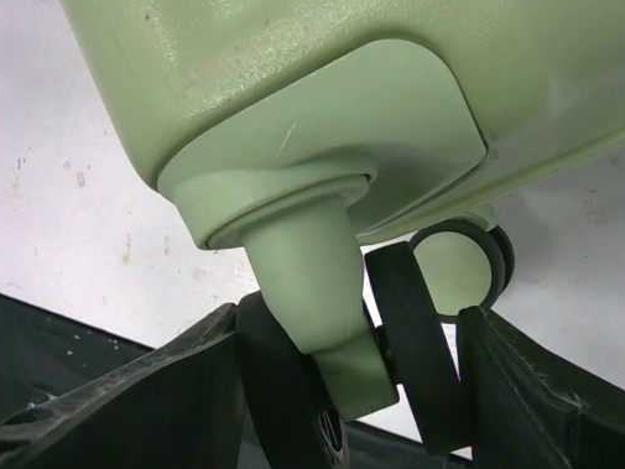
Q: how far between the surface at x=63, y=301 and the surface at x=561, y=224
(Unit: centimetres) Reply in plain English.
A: Just about 37.3cm.
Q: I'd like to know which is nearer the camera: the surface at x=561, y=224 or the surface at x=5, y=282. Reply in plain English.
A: The surface at x=561, y=224 is closer to the camera.
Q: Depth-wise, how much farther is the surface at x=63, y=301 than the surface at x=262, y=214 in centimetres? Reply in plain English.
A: Depth difference is 33.4cm.
